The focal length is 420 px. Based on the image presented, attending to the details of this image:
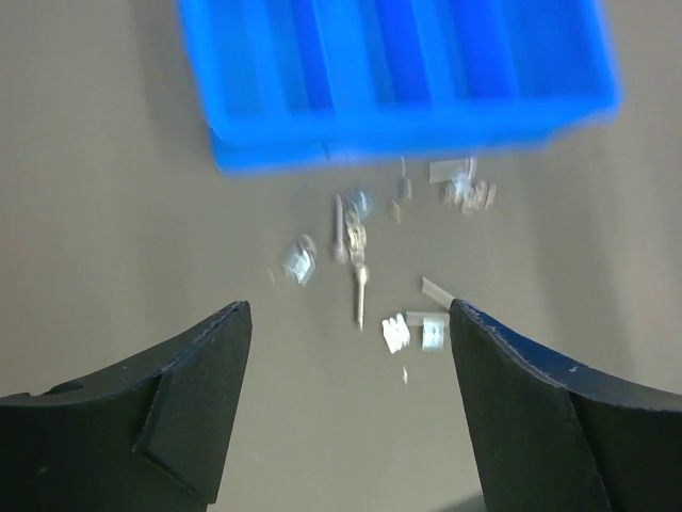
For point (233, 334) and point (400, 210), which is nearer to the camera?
point (233, 334)

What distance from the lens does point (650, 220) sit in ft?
1.50

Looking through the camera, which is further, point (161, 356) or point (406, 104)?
point (406, 104)

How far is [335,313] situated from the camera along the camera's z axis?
0.34 meters

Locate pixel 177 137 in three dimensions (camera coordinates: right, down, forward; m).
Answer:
(-0.130, -0.092, 0.318)

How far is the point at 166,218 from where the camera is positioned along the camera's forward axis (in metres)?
0.31

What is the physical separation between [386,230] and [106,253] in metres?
0.22

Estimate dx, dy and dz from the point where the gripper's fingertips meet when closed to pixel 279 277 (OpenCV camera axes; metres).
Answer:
(-0.054, -0.002, 0.180)

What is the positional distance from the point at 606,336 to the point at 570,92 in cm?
24.4

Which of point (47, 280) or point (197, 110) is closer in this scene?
point (47, 280)

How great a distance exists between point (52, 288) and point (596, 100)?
0.44 m

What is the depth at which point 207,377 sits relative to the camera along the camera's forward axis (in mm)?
105

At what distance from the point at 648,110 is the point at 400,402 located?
1.435ft

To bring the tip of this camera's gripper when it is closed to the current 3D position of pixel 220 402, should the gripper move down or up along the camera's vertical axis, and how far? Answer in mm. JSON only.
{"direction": "down", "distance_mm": 21}

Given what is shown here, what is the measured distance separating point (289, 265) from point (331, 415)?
0.408 feet

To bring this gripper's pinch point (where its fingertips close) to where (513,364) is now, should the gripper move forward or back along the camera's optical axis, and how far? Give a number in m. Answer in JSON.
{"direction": "back", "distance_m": 0.059}

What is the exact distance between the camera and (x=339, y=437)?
33.1 cm

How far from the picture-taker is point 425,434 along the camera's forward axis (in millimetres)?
353

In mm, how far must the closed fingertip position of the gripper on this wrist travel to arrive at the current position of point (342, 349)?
198

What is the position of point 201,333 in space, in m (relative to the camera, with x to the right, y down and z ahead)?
(-0.038, 0.020, 0.109)

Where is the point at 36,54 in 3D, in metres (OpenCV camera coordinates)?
(-0.222, -0.144, 0.295)

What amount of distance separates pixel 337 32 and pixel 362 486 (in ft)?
1.26

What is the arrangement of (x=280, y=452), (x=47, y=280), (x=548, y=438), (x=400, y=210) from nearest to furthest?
(x=548, y=438)
(x=47, y=280)
(x=280, y=452)
(x=400, y=210)

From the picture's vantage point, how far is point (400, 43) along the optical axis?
373 mm

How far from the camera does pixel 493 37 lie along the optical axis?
361 millimetres

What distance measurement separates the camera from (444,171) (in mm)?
384

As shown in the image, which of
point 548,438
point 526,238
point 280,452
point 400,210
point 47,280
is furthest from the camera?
point 526,238
